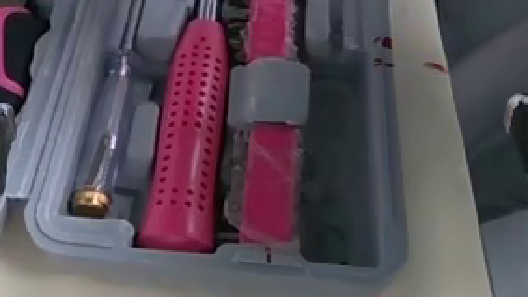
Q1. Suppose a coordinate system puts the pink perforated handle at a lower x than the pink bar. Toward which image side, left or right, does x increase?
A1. right

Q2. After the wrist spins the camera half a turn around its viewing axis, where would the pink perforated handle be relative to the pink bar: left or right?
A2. right

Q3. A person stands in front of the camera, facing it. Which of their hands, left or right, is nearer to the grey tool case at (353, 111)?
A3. left

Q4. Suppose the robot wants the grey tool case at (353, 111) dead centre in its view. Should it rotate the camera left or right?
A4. right

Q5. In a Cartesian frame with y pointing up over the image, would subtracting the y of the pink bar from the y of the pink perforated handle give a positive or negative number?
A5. positive

